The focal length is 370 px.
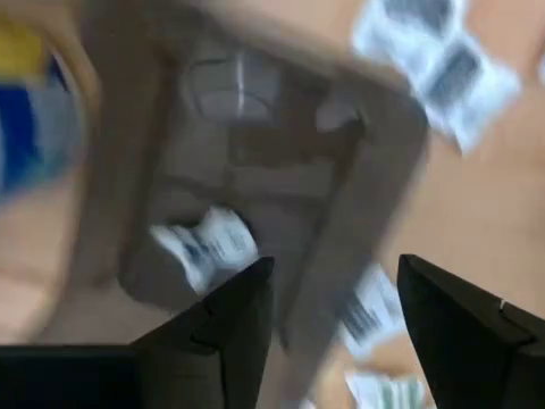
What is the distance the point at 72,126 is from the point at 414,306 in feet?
0.71

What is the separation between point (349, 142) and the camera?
0.719 ft

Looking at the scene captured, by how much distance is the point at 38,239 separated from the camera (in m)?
0.26

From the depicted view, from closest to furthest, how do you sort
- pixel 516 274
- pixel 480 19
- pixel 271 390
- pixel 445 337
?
pixel 445 337
pixel 480 19
pixel 516 274
pixel 271 390

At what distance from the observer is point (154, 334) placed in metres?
0.06

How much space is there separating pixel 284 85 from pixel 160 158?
0.288 ft

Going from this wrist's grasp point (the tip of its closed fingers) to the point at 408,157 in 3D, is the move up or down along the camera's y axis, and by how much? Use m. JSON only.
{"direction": "up", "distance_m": 0.048}

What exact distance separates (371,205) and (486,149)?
0.08 m

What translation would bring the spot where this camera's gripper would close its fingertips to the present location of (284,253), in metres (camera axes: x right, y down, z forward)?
(-0.011, 0.014, 0.136)

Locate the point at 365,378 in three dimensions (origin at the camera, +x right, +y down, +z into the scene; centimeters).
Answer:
(7.0, 13.1, 26.9)

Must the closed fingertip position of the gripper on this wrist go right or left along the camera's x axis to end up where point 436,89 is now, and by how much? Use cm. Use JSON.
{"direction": "right", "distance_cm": 7.5}

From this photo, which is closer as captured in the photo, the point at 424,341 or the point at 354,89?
the point at 424,341

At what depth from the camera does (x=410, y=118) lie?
8.35 inches

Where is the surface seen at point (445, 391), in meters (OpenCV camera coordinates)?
(0.038, 0.040, 0.076)

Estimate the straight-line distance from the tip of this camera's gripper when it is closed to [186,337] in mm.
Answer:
58

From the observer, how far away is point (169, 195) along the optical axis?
0.781 feet

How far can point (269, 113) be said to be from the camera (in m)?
0.22

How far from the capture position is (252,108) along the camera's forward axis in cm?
21.8

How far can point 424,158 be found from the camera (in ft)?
0.72

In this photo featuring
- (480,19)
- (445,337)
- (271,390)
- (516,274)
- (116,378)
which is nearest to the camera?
(116,378)

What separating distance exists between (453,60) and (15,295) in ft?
1.07

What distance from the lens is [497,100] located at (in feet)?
0.67

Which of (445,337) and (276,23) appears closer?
(445,337)

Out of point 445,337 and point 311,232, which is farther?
point 311,232

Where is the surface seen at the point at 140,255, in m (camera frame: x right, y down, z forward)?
(-0.088, 0.034, 0.252)

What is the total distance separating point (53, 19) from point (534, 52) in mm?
271

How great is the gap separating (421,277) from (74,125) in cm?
21.8
